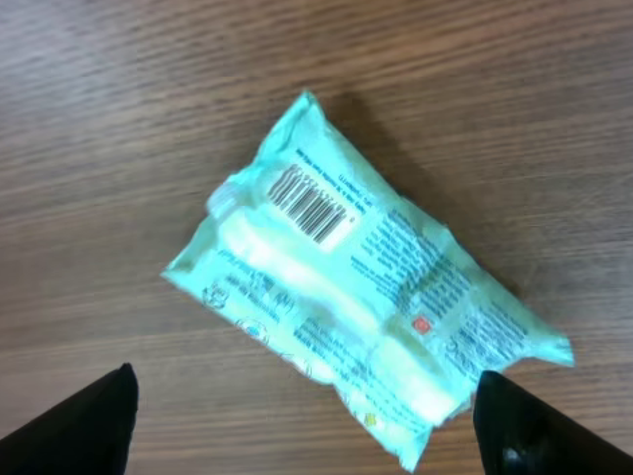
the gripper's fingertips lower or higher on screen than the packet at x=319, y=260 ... lower
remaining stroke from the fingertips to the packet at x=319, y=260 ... 5.0 centimeters
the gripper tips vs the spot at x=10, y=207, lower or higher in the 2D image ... lower
